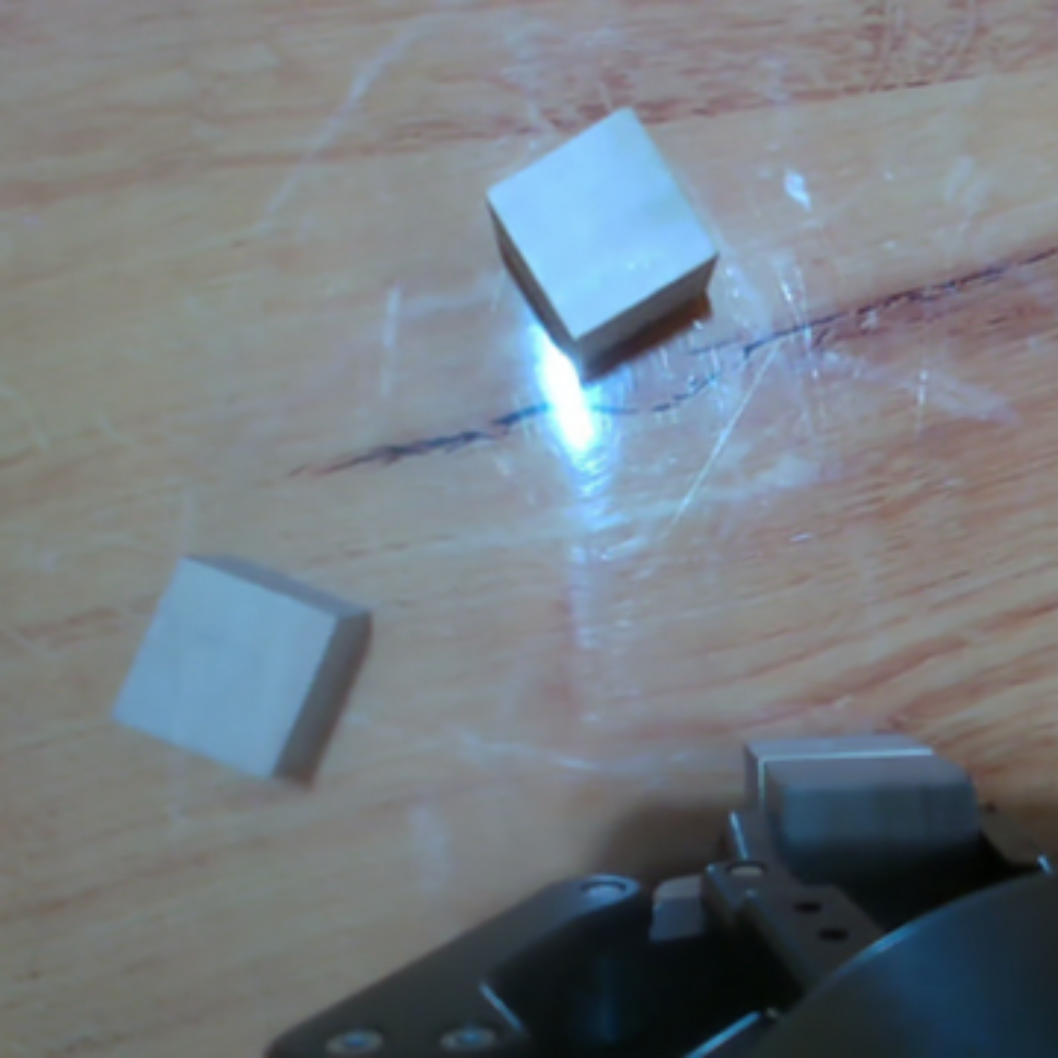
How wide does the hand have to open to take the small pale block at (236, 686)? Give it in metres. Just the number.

0.038

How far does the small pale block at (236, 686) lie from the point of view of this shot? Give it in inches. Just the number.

8.9

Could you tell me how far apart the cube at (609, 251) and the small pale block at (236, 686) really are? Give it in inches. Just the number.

3.8

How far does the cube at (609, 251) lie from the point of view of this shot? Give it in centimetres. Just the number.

22.8

